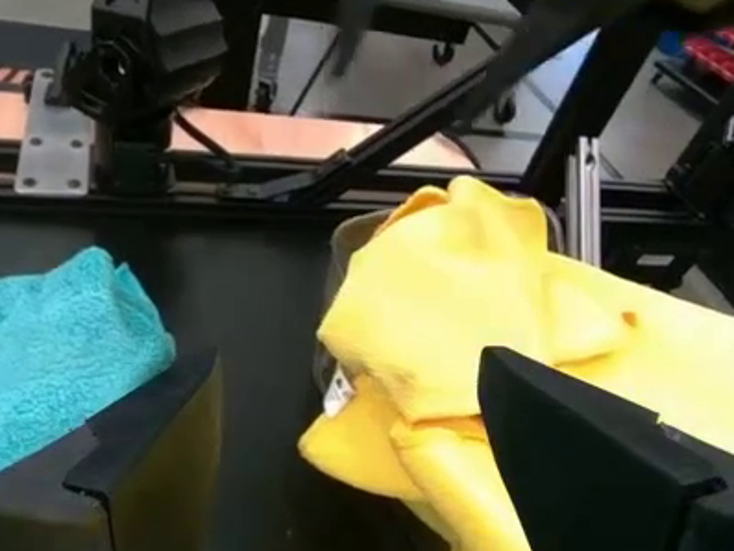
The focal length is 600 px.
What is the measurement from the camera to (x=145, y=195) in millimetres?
436

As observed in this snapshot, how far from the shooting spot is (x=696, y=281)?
7.324 ft

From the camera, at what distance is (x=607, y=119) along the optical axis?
1.697ft

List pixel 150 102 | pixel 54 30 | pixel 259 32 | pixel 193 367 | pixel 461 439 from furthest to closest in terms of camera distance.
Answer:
pixel 54 30, pixel 259 32, pixel 150 102, pixel 461 439, pixel 193 367

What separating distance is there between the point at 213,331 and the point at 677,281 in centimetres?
54.2

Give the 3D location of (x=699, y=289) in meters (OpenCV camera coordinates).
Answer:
(1.143, 0.049, 2.207)

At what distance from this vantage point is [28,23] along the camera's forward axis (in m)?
2.19

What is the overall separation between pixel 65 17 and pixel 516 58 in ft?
8.56

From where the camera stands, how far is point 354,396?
0.941ft

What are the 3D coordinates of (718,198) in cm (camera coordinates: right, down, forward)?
(36.4, -8.0, 66.8)

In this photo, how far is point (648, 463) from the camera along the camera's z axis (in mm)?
68

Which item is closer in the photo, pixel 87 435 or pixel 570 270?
pixel 87 435

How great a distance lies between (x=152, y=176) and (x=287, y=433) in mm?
216

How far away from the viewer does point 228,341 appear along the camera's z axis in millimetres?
382

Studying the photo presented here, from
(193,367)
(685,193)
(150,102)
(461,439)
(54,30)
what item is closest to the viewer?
(193,367)

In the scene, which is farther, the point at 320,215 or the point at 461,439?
the point at 320,215

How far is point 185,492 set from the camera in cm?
7.9

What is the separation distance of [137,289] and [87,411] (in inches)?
4.24

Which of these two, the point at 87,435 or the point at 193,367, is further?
the point at 193,367

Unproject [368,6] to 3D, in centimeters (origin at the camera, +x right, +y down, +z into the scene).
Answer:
(0.0, -10.2, 22.9)

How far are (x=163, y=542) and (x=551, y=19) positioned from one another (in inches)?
8.21

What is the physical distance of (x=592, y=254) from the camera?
0.53m

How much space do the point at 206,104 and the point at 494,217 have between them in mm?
682
